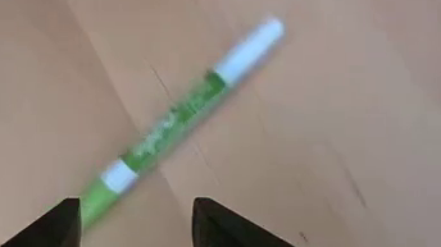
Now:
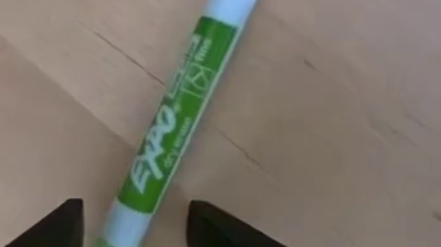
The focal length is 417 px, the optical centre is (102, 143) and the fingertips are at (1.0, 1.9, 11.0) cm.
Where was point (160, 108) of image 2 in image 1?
[167, 112]
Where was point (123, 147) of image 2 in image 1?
[133, 129]
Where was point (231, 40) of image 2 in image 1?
[221, 89]
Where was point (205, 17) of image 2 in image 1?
[212, 71]
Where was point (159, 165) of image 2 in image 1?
[154, 146]
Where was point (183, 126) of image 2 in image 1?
[177, 127]
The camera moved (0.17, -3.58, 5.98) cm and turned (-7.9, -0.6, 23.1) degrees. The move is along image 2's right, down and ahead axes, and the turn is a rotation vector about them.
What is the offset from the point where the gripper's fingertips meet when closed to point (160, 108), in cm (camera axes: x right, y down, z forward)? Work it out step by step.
Match in image 1: (167, 112)
Lens distortion: small
With the camera's turn undone = (167, 112) rotated by (7.9, 0.6, -23.1) degrees = (144, 30)
Disparity in y = 30 - 108 = -78 px
Pixels from centre = 30 - 143 = -113 px
Depth = (focal length * move down - pixels from centre * move ahead) / disparity = (417 * (-3.58) - (-113) * 5.98) / (-78) = (-1492.86 - (-675.74)) / (-78) = -817.12 / (-78) = 10.5 cm
Right of the camera = (x - centre x) * depth / focal length = (160 - 102) * 10.5 / 417 = 1.5 cm
Down from the camera = (y - centre y) * depth / focal length = (108 - 143) * 10.5 / 417 = -0.9 cm
From the fingertips = (right, down, depth) - fingertips = (1.5, -0.9, 10.5) - (1.0, 1.9, 11.0) = (0.5, -2.8, -0.5) cm
Between the fingers? no
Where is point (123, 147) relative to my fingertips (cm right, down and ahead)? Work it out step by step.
Match in image 1: (133, 129)
Lens distortion: small
With the camera's turn undone = (133, 129) rotated by (7.9, 0.6, -23.1) degrees = (118, 60)
Disparity in y = 60 - 147 = -87 px
Pixels from centre = 60 - 143 = -83 px
Depth = (focal length * move down - pixels from centre * move ahead) / disparity = (417 * (-3.58) - (-83) * 5.98) / (-87) = (-1492.86 - (-496.34)) / (-87) = -996.52 / (-87) = 11.5 cm
Right of the camera = (x - centre x) * depth / focal length = (123 - 102) * 11.5 / 417 = 0.6 cm
Down from the camera = (y - centre y) * depth / focal length = (147 - 143) * 11.5 / 417 = 0.1 cm
From the fingertips = (right, down, depth) - fingertips = (0.6, 0.1, 11.5) - (1.0, 1.9, 11.0) = (-0.4, -1.8, 0.5) cm
Between the fingers? maybe
